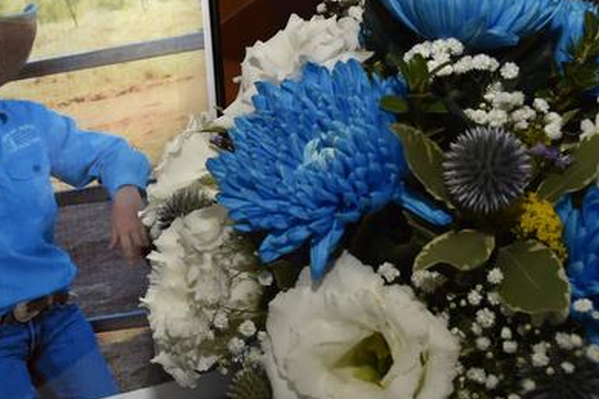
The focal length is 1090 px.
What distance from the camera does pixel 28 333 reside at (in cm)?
81

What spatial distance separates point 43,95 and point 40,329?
176 millimetres

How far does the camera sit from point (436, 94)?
625 millimetres

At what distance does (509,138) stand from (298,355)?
16 centimetres

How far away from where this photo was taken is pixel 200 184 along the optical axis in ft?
2.28

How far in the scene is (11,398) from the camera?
2.65ft

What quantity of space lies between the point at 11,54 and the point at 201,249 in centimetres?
23

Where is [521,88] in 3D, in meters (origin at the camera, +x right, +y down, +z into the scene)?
(0.13, -0.07, 0.64)

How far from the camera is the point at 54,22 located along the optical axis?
795 mm

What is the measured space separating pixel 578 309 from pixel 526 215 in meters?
0.06

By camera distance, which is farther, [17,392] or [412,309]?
[17,392]

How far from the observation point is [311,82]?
0.62 meters

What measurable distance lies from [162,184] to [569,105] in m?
0.26

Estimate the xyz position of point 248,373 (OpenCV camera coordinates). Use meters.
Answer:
(-0.03, 0.11, 0.66)

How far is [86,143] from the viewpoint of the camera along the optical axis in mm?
824

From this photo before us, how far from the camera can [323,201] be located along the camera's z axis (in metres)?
0.59

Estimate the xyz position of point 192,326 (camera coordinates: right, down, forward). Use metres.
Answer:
(-0.07, 0.08, 0.68)

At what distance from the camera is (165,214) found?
73 centimetres

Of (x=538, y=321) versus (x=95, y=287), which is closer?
(x=538, y=321)

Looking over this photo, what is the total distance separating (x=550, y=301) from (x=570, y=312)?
0.03 meters

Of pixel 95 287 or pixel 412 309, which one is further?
pixel 95 287
